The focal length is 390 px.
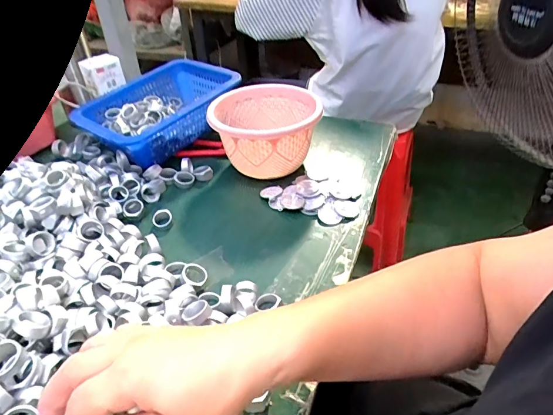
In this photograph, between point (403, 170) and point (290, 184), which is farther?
point (403, 170)

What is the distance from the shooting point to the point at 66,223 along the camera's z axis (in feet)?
1.423

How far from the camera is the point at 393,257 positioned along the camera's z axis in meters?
1.472

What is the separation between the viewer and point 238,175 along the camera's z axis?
529 millimetres

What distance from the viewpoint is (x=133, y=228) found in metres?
0.426

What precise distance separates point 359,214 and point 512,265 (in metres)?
0.213

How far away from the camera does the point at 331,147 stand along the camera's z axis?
591 millimetres

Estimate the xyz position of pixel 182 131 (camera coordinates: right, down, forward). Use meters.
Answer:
(-0.133, -0.107, 0.548)

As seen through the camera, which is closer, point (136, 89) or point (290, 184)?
point (290, 184)

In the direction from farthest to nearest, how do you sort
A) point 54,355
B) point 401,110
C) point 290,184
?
point 401,110 > point 290,184 > point 54,355

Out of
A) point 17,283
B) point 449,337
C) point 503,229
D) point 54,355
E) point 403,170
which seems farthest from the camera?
point 503,229

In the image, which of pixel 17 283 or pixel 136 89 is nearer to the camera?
pixel 17 283

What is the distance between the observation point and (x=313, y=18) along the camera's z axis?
86.4 centimetres

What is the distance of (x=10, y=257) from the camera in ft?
1.260

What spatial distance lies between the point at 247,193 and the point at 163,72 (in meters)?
0.291

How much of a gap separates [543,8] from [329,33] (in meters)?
0.496

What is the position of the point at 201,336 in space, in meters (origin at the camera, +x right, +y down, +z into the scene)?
(-0.047, 0.081, 0.243)

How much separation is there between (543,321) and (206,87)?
55.6 centimetres

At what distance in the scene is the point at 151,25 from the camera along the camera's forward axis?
1.635m

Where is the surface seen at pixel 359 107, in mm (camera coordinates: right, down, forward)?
(250, -301, 1170)

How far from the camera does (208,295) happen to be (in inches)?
14.49

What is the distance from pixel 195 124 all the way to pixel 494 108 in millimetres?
489

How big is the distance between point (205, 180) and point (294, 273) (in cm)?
20.4
